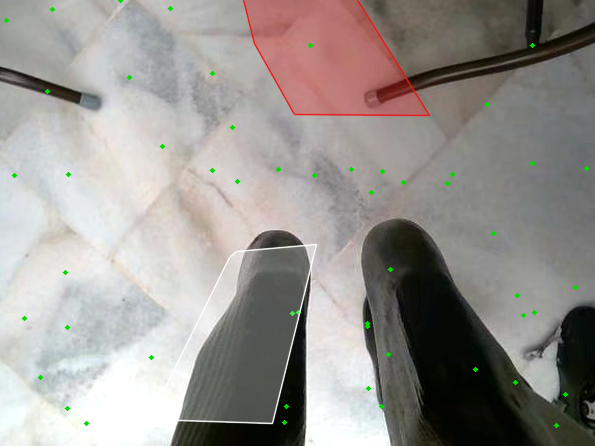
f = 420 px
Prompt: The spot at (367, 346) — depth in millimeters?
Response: Approximately 651 mm.

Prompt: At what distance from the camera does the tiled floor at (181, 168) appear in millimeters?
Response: Approximately 696 mm.

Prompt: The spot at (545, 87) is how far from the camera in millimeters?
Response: Approximately 647 mm.

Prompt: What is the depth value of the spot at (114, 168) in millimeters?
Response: Approximately 709 mm.

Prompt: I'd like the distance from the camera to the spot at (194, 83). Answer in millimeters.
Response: Approximately 702 mm.

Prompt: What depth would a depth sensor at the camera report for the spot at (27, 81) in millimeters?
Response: Approximately 654 mm.

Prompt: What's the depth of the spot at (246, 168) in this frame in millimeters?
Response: Approximately 686 mm.

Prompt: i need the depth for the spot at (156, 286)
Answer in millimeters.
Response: Approximately 691 mm.

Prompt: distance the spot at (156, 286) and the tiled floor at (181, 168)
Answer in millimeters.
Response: Approximately 196 mm.

